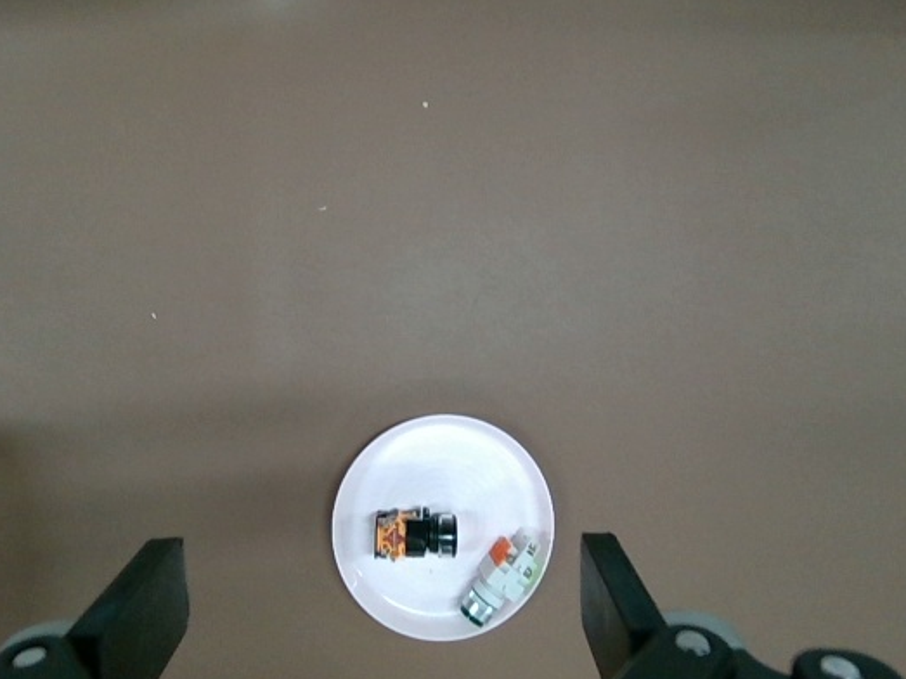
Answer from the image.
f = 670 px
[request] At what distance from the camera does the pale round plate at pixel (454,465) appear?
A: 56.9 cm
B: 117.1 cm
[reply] A
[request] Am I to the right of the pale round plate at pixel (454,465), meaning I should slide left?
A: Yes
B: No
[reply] B
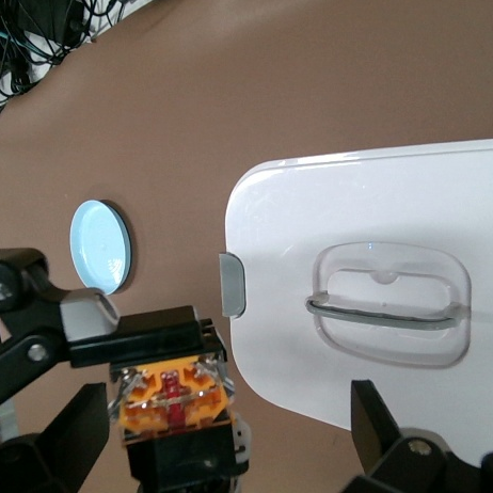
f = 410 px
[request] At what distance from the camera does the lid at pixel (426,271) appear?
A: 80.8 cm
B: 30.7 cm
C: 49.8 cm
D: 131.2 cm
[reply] B
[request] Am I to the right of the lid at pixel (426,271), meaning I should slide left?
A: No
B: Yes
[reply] A
